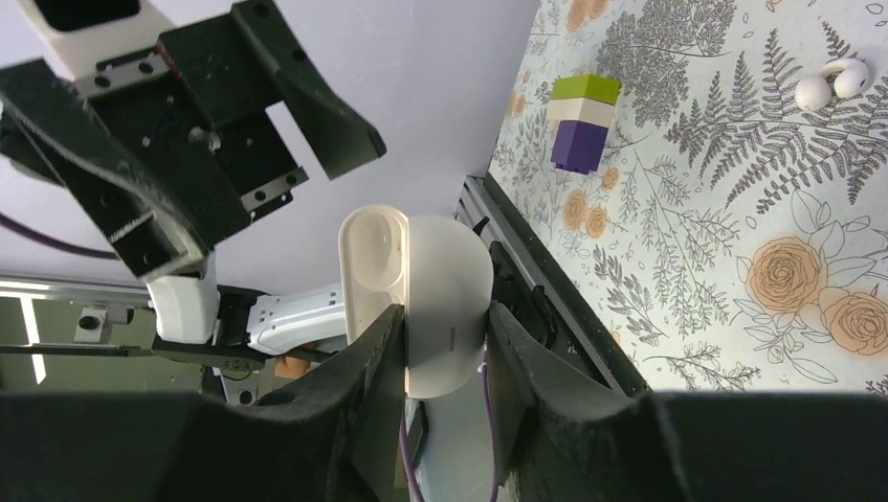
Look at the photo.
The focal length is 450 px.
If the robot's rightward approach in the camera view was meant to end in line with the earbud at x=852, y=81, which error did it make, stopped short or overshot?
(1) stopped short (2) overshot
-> 1
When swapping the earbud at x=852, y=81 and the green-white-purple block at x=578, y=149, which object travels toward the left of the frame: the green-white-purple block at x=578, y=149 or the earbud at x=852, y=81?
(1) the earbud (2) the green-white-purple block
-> 1
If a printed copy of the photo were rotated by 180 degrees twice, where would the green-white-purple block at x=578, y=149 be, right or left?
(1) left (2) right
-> 2
